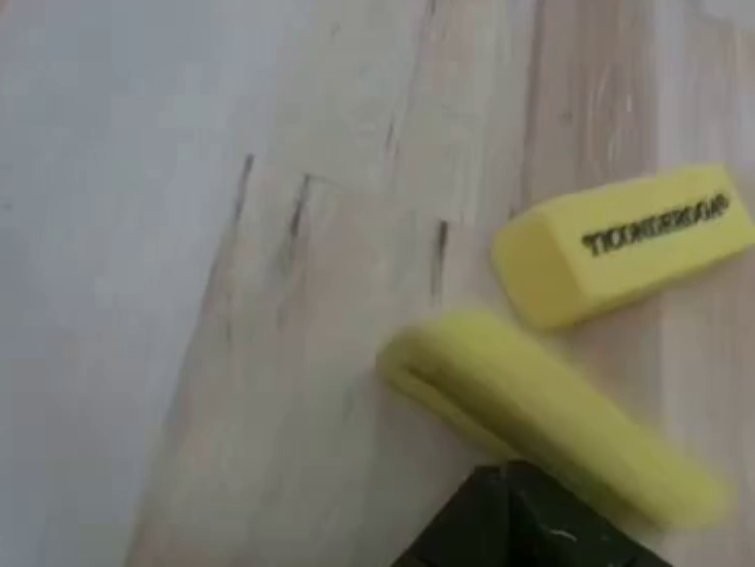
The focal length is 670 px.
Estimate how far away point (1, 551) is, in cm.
8.7
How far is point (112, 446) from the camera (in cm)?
9.6
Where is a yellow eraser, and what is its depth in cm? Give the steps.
Position in the image: (613, 240)
Edge pixels: (603, 186), (643, 295)
Apparent size = sqrt((643 - 603)^2 + (295 - 186)^2) = 116 px
True size: about 2.3 cm
Distance from the camera = focal length * true size / apparent size = 670 * 2.3 / 116 = 13.3 cm
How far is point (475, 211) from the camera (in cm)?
13.3
